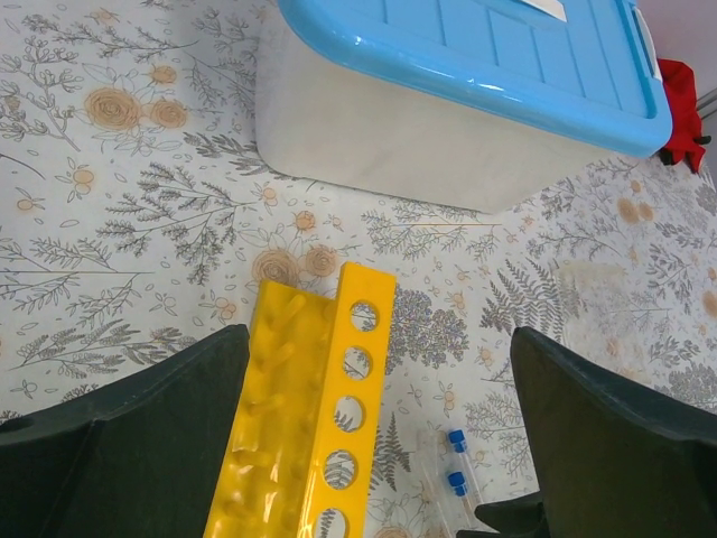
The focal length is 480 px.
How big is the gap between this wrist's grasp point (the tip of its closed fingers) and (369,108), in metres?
0.23

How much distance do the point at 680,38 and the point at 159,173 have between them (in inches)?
30.42

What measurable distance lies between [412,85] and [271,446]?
23.9cm

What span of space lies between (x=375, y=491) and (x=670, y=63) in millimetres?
721

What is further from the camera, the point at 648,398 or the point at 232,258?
the point at 232,258

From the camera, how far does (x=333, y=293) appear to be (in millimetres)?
415

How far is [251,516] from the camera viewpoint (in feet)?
0.94

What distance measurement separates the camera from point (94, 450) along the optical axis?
7.3 cm

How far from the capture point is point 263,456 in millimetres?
303

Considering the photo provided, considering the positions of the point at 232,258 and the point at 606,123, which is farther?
the point at 232,258

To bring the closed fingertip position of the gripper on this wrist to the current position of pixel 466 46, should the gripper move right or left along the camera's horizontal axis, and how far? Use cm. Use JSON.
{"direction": "right", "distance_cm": 6.3}

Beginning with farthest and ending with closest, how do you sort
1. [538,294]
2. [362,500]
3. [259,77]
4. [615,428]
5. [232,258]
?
[538,294], [259,77], [232,258], [362,500], [615,428]

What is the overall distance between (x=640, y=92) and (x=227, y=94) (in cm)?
35.6

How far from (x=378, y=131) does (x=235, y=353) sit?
260 millimetres

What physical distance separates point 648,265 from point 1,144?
68.8 cm

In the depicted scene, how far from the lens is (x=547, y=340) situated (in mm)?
124

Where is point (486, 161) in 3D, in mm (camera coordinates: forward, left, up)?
(403, -109, 91)

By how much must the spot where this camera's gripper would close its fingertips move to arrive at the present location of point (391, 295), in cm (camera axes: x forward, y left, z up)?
(18.1, -1.6, 0.2)

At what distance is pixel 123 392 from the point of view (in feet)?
0.30

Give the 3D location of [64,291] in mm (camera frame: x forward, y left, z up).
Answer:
(336, 199, -16)

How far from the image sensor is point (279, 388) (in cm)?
33.8

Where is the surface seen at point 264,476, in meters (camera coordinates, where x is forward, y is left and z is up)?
(0.294, 0.056, -0.126)

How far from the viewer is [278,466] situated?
0.29 meters

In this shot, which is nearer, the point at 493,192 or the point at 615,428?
the point at 615,428

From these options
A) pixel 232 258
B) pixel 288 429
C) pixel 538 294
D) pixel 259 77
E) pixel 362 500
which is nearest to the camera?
pixel 362 500

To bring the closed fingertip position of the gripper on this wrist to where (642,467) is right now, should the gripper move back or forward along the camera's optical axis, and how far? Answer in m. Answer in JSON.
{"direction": "back", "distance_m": 0.078}

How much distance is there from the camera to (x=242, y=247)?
39.7 centimetres
